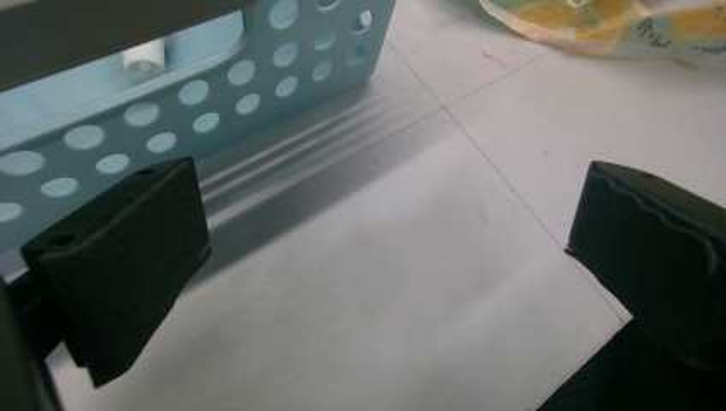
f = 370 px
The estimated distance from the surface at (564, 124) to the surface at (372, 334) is 12.8 centimetres.
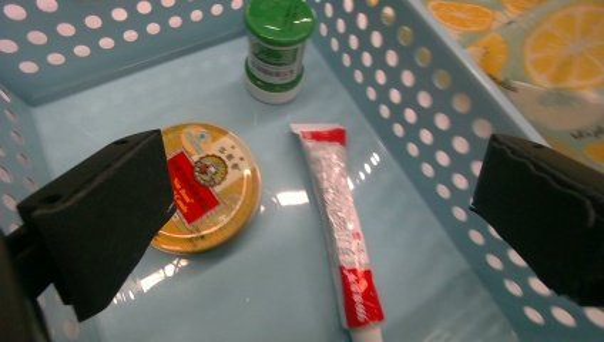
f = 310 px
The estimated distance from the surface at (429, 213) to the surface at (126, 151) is 17.3 centimetres.
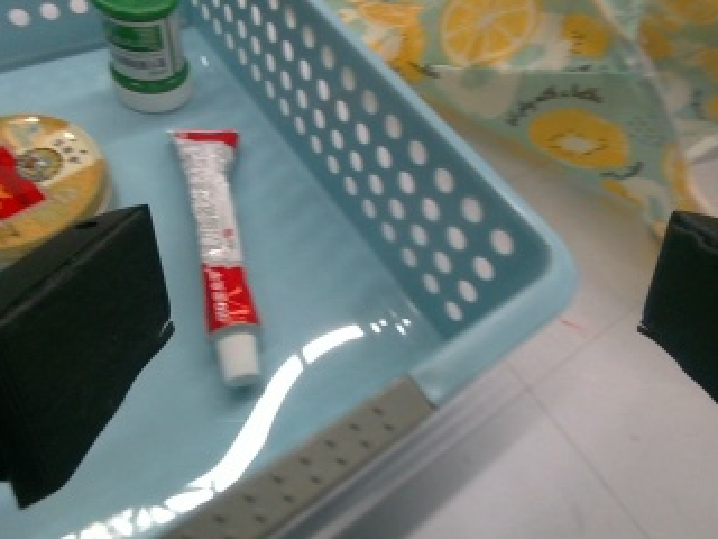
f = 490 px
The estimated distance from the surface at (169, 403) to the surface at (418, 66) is 20.4 centimetres.
